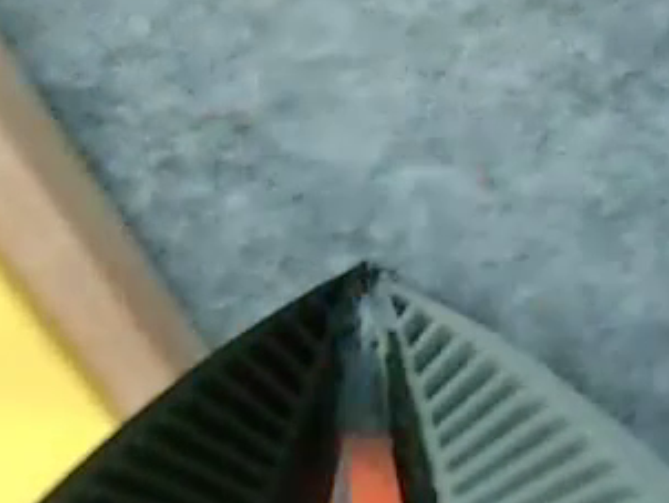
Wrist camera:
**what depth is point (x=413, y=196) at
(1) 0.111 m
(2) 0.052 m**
(1) 0.111 m

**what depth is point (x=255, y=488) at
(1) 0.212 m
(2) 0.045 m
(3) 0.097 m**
(3) 0.097 m

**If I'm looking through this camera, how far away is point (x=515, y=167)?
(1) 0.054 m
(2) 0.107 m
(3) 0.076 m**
(2) 0.107 m

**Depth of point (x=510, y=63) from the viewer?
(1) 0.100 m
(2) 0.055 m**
(1) 0.100 m

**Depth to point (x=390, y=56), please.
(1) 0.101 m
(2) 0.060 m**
(1) 0.101 m

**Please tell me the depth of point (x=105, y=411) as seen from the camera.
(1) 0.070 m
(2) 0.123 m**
(2) 0.123 m

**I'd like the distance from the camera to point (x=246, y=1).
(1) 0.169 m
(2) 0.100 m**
(2) 0.100 m

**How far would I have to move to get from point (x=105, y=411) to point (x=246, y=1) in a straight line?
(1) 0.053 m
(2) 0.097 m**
(1) 0.053 m

